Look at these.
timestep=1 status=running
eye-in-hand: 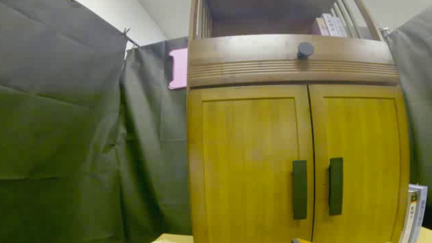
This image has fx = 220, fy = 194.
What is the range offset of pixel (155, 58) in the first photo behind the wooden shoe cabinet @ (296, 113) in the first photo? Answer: around 46.2 inches
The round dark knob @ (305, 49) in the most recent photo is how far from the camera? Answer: around 17.5 inches
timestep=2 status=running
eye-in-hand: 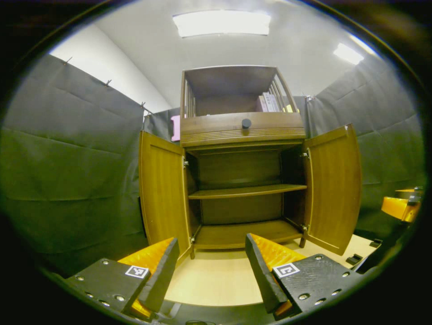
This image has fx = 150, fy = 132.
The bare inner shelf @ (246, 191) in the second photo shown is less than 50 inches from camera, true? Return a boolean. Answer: true
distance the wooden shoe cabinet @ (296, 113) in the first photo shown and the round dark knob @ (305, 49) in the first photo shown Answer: around 6.7 inches
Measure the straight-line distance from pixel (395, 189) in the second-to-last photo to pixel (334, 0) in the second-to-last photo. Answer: around 34.3 inches
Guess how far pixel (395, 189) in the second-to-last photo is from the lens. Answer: around 14.2 inches
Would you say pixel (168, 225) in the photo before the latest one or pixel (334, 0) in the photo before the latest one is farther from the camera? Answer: pixel (168, 225) in the photo before the latest one
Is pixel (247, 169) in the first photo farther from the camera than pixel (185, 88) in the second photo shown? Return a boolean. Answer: false
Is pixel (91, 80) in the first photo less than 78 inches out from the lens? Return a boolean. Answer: true
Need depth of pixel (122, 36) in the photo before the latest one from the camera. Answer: around 67.8 inches
